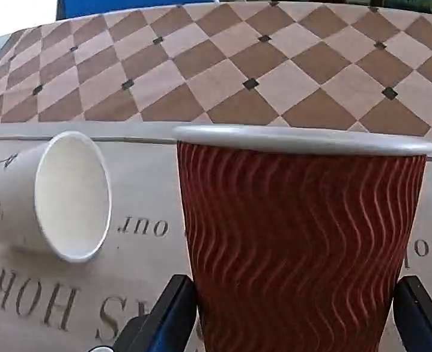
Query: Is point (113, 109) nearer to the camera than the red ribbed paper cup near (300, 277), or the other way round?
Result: Should be the red ribbed paper cup near (300, 277).
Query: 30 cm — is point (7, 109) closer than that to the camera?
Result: No.
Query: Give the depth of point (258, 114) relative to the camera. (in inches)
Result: It's 11.4 in away.
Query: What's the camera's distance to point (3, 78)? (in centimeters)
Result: Around 42.6 cm.
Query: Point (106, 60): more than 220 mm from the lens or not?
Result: Yes.
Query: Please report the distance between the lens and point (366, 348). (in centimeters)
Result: It's about 9.2 cm away.
